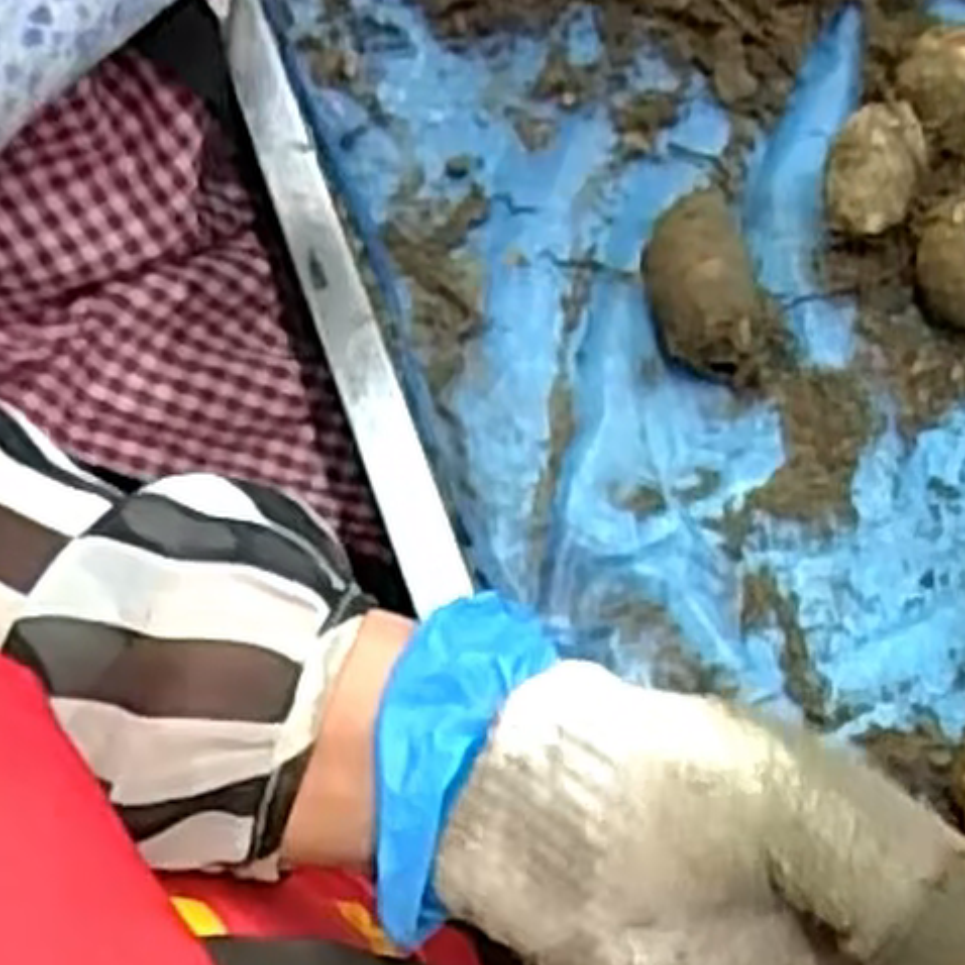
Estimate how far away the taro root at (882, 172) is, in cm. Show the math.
Opposite edges: (873, 102), (873, 240)
Actual size ≈ 4.9 cm
Apparent size = 240 - 102 = 138 px
Focal length ≈ 1560 px
Depth = focal length × actual size / apparent size = 1560 × 4.9 / 138 = 55.4 cm
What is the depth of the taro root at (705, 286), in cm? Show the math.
Opposite edges: (680, 196), (743, 387)
Actual size ≈ 6.9 cm
Apparent size = √((743 - 680)² + (387 - 196)²) = 201 px
Depth = focal length × actual size / apparent size = 1560 × 6.9 / 201 = 53.6 cm
